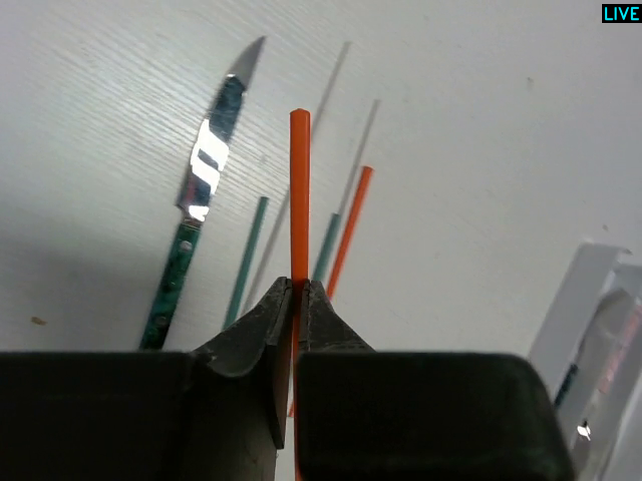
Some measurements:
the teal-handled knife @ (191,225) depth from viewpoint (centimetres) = 23
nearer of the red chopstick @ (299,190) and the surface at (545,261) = red chopstick @ (299,190)
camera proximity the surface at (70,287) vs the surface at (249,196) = surface at (70,287)
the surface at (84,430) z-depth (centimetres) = 3
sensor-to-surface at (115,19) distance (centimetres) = 20
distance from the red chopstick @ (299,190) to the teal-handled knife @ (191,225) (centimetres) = 12
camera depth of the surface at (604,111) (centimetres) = 40
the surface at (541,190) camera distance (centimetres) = 37
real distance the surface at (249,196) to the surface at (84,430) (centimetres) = 22
